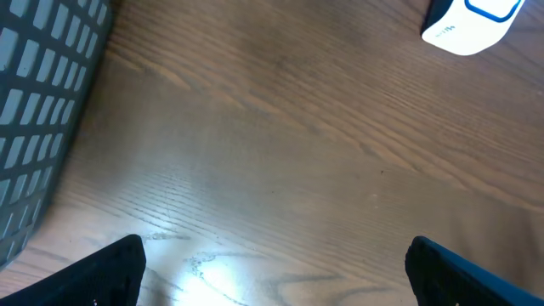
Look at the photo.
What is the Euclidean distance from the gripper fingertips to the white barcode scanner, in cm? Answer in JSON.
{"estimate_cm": 41.1}

